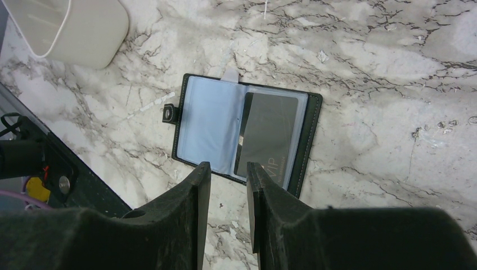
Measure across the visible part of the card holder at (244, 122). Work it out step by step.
True size ≈ 10.0 cm
Edges: (225, 177), (248, 83)
Apparent size = √((248 - 225)² + (177 - 83)²) = 97 px
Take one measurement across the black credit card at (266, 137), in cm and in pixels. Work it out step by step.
True size ≈ 5.2 cm
Edges: (239, 133), (290, 142)
Apparent size = √((290 - 239)² + (142 - 133)²) = 52 px
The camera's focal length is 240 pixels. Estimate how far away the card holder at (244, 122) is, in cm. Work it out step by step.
Distance = focal length · true size / apparent size = 240 · 10.0 / 97 = 24.7 cm
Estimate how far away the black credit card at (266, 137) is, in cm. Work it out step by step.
Distance = focal length · true size / apparent size = 240 · 5.2 / 52 = 24.0 cm
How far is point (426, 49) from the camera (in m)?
0.185
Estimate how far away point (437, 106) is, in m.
0.183
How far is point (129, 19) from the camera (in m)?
0.330
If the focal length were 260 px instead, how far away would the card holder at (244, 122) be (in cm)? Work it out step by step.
Distance = focal length · true size / apparent size = 260 · 10.0 / 97 = 26.8 cm
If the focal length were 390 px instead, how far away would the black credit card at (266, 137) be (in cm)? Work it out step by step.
Distance = focal length · true size / apparent size = 390 · 5.2 / 52 = 39.0 cm
